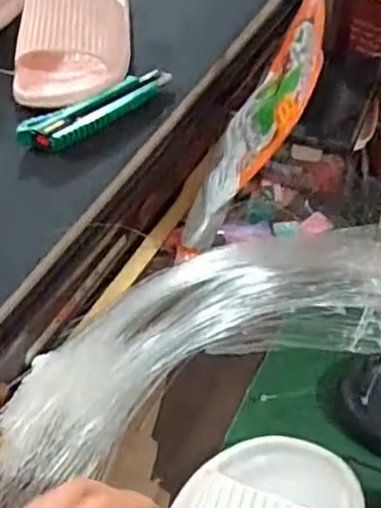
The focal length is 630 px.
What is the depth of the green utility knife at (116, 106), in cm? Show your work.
Opposite edges: (19, 143), (171, 78)
Physical span across the line of sight ≈ 14.6 cm
Apparent span = √((171 − 19)² + (143 − 78)²) = 165 px
Distance from the camera = focal length × physical span ÷ apparent span = 630 × 14.6 ÷ 165 = 55.7 cm
